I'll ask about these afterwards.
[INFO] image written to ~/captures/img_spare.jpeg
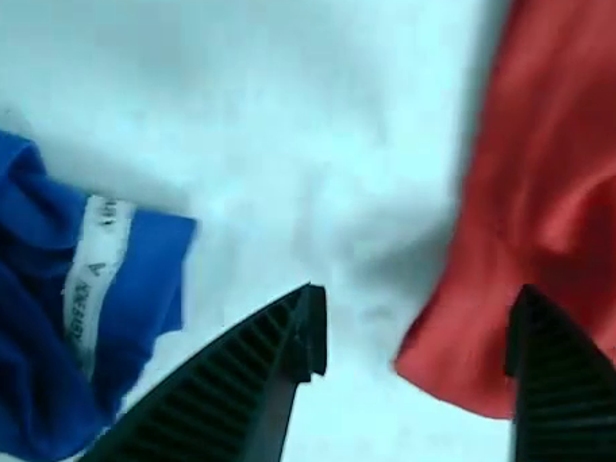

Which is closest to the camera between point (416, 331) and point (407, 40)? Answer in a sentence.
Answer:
Of point (416, 331) and point (407, 40), the one in front from the camera's view is point (407, 40).
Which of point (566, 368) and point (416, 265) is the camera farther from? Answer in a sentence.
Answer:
Between point (566, 368) and point (416, 265), the greater distance from the camera belongs to point (416, 265).
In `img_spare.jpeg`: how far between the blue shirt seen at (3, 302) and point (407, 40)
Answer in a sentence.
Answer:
The Euclidean distance from the blue shirt seen at (3, 302) to point (407, 40) measures 12.5 cm.
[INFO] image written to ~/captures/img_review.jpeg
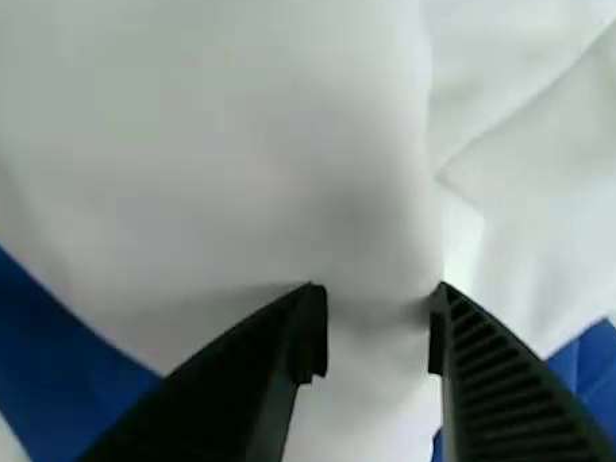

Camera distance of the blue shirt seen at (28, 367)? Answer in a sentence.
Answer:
The blue shirt seen at (28, 367) is at a depth of 18.1 cm.
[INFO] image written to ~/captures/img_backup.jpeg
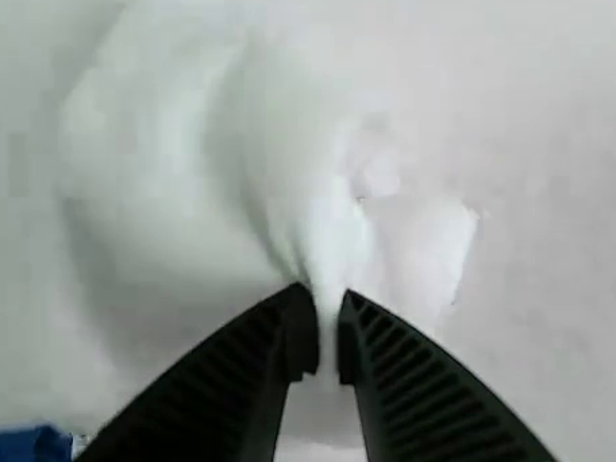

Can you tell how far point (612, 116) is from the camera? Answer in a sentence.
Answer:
The distance from the camera to point (612, 116) comes out to 24.2 cm.
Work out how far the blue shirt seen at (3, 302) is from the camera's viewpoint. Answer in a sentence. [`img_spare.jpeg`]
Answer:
The distance from the camera to the blue shirt seen at (3, 302) is 16.8 cm.
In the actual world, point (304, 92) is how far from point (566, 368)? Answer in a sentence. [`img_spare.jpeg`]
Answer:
The real-world distance between point (304, 92) and point (566, 368) is approximately 9.3 cm.
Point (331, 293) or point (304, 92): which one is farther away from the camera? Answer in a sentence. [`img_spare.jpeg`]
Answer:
Of point (331, 293) and point (304, 92), the camera is farther from point (331, 293).
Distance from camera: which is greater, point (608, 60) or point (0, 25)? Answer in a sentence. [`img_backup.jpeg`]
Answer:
Between point (608, 60) and point (0, 25), the greater distance from the camera belongs to point (0, 25).
